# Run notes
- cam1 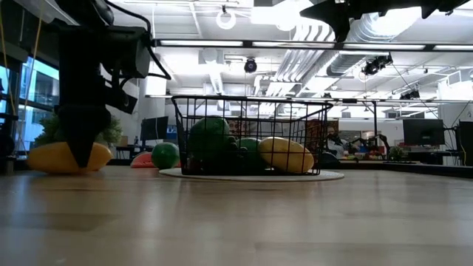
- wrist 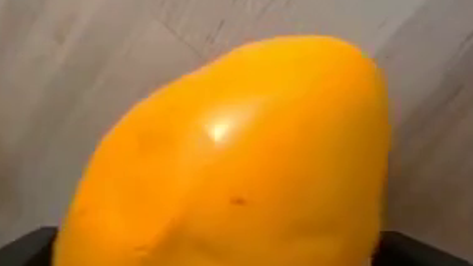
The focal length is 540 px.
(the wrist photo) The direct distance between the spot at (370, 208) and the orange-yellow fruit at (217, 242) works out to 2.9 centimetres.
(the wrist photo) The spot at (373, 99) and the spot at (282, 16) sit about 3.7 centimetres from each other.
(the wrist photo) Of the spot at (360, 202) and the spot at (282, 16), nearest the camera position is the spot at (360, 202).
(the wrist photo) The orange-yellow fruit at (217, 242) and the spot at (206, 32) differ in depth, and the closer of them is the orange-yellow fruit at (217, 242).
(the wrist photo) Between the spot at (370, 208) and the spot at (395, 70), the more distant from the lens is the spot at (395, 70).
